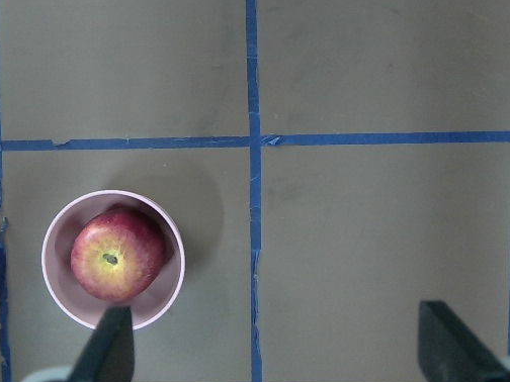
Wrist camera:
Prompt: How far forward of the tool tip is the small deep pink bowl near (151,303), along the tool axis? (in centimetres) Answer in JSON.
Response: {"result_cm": 23}

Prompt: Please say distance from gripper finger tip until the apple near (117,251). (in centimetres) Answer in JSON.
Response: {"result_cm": 24}

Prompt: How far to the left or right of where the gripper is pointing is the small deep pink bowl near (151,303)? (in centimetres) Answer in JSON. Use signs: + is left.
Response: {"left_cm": 9}

